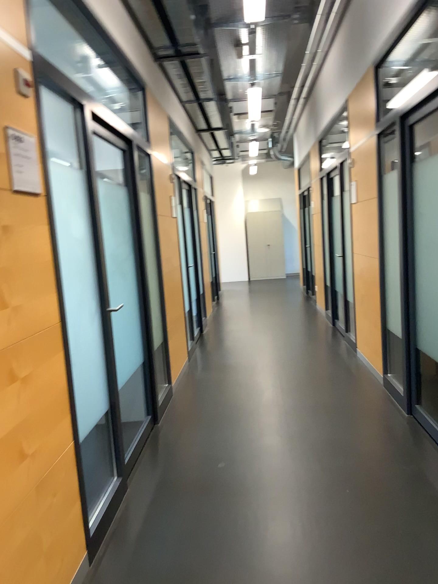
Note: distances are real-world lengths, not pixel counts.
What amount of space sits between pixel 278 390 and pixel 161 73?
10.8 feet

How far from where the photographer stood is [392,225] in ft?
11.0

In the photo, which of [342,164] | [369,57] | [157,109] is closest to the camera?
[369,57]

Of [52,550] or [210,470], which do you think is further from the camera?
[210,470]

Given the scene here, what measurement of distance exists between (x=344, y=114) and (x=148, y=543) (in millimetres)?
3921

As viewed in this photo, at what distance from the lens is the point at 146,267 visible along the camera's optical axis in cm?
403

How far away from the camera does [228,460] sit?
9.67ft

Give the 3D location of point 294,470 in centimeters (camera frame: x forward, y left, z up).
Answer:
(278, -42, -102)

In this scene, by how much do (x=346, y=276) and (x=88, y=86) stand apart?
2990 millimetres

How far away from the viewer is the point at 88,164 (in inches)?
100

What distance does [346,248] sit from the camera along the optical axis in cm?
491

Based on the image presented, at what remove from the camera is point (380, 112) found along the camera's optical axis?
333cm

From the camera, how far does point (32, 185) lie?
1.78m

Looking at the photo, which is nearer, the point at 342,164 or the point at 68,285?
the point at 68,285

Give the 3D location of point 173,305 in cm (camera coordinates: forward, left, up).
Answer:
(433, 41, -14)

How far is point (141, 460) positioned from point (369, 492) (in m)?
1.36

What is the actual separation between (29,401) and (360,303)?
3457 mm

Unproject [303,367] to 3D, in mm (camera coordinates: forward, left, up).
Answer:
(4727, -812, -748)

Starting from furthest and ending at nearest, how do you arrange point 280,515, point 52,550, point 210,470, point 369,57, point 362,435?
1. point 369,57
2. point 362,435
3. point 210,470
4. point 280,515
5. point 52,550

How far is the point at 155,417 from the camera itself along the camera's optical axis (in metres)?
3.59

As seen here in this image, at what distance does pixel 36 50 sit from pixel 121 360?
188 cm

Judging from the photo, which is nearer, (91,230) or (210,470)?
(91,230)

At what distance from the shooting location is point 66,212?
216 centimetres
